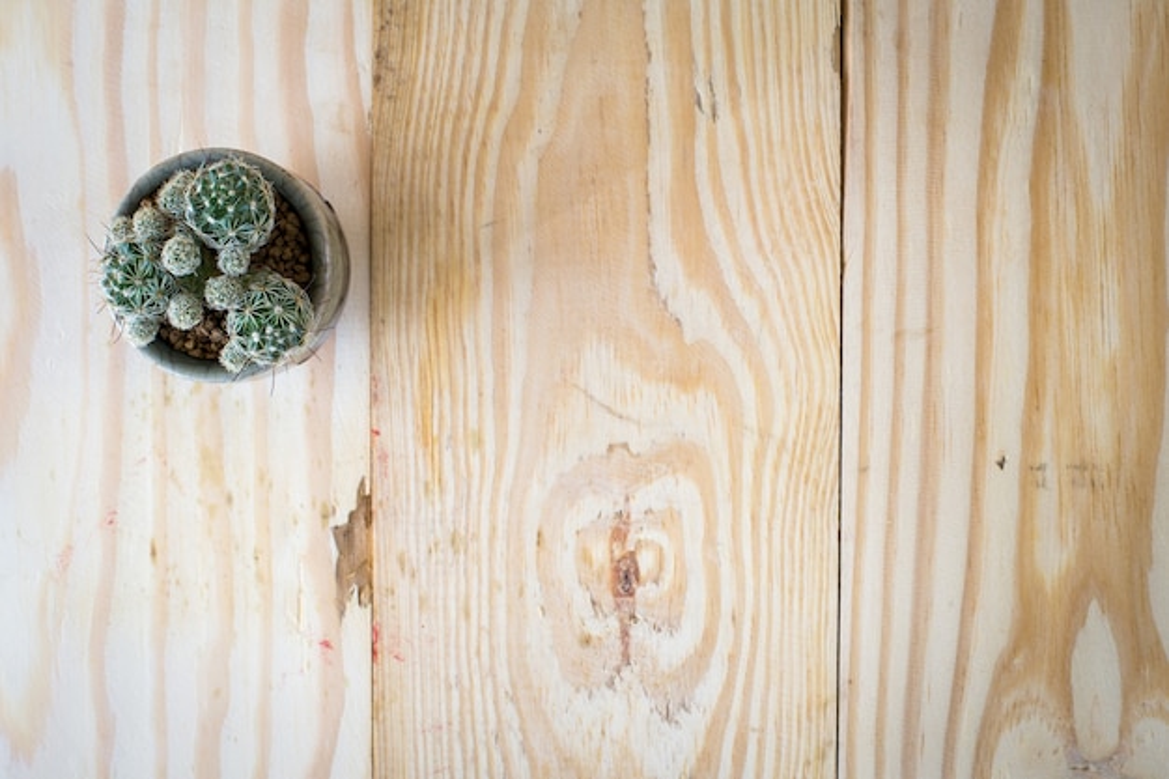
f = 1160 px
A grasp on the grey ceramic pot at (318,245) requires a jaw opening of about 7.0 cm.
The grey ceramic pot at (318,245) appears at a camera distance of 34.6 cm.
From the viewpoint of this photo, the potted cactus at (225,266) is 32.3 cm away.
A grasp on the potted cactus at (225,266) requires a jaw opening of about 7.0 cm.
